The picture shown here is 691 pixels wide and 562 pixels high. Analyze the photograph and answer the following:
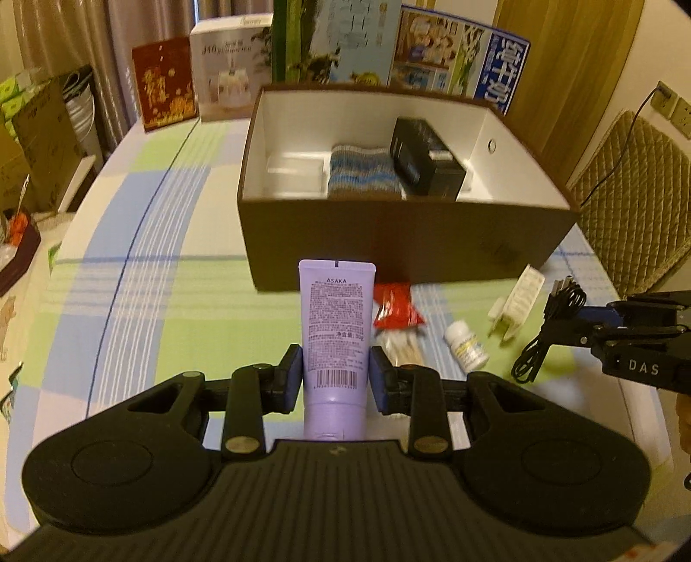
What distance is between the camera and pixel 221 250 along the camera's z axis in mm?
343

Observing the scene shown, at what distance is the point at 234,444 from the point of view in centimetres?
6.1

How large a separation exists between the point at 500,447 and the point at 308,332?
0.303 ft

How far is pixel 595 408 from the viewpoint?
0.255m

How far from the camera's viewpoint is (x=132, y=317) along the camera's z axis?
282 mm

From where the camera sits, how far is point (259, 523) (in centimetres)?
4.0

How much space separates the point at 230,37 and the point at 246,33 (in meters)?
0.026

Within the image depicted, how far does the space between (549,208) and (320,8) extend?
0.392 meters

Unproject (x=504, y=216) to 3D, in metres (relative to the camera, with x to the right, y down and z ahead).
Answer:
(0.147, -0.056, 0.260)

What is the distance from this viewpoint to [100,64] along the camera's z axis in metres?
0.890

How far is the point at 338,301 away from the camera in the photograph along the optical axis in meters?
0.136

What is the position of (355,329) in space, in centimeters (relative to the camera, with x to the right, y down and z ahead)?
(0.7, 2.1, 13.5)

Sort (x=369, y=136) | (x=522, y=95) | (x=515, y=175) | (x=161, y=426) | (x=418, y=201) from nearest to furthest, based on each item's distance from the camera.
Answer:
(x=161, y=426), (x=418, y=201), (x=515, y=175), (x=369, y=136), (x=522, y=95)

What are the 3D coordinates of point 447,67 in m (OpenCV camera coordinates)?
(0.201, -0.393, 0.485)

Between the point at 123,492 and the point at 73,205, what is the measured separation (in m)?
1.292

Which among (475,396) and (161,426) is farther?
(475,396)

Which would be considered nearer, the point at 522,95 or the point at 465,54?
the point at 465,54

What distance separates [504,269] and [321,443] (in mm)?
336

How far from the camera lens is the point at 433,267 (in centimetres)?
31.4

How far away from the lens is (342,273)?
0.453 ft

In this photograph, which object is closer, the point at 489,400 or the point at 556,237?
the point at 489,400

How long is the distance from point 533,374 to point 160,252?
0.413 m

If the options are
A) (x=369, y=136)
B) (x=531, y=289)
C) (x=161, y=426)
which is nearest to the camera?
(x=161, y=426)
